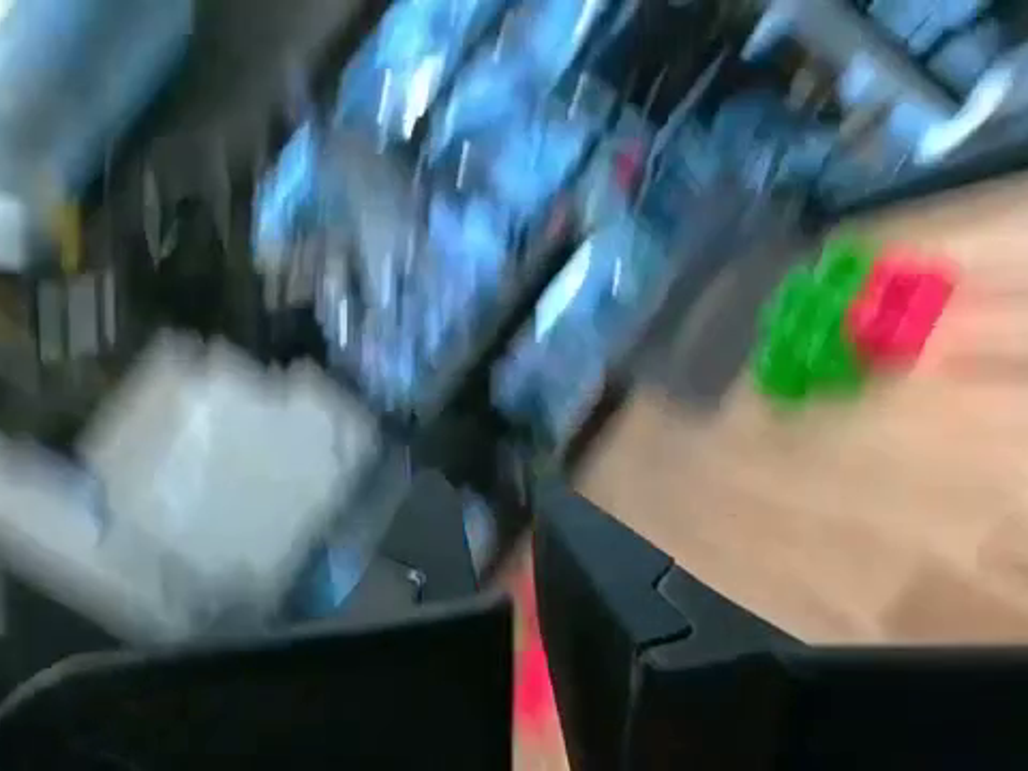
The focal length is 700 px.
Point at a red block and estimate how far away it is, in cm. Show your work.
Position in the image: (906, 290)
Endpoints: (869, 363), (921, 260)
Span in pixels = √((921 − 869)² + (363 − 260)²) = 115 px
Real span ≈ 6.8 cm
Depth = focal length × real span / span in pixels = 700 × 6.8 / 115 = 41.4 cm
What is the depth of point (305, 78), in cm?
216.3
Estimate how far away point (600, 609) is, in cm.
7.5
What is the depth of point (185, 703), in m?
0.04
